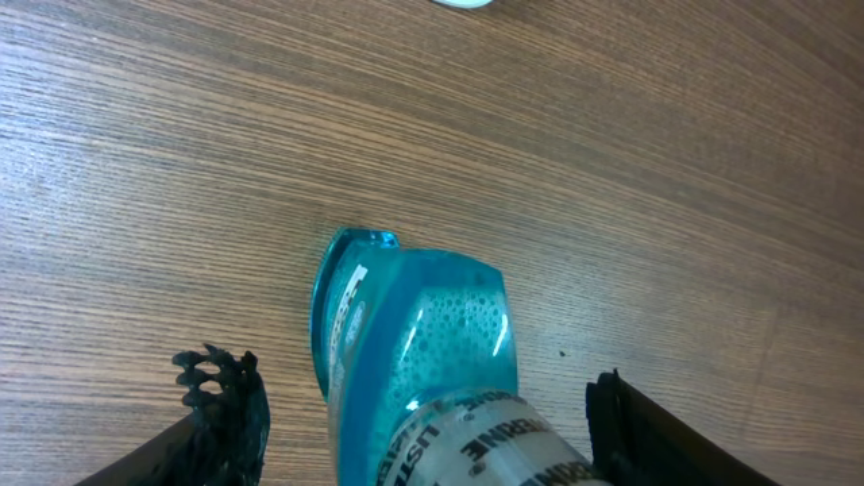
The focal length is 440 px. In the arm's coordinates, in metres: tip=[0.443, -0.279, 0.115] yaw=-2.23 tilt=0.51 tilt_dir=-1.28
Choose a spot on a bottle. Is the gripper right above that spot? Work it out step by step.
Bottle: at (411, 336)
Spot straight below the gripper: (429, 398)
Error right in the image ≈ -0.004 m
Error up in the image ≈ 0.015 m
Image right, in the arm's axes = (cos(yaw), sin(yaw)) = (cos(-2.23), sin(-2.23)) = (-0.612, -0.790)
Image up, in the arm's axes = (-sin(yaw), cos(yaw)) = (0.790, -0.612)
Move = error right · image right + error up · image up = -0.004 · (-0.612, -0.790) + 0.015 · (0.790, -0.612) = (0.014, -0.006) m
New position = tip + move = (0.443, -0.279) + (0.014, -0.006) = (0.457, -0.285) m
Length of the move = √(0.014² + (-0.006)²) = 0.015 m
Lined up (within 0.02 m)? 0.015 < 0.02, so yes
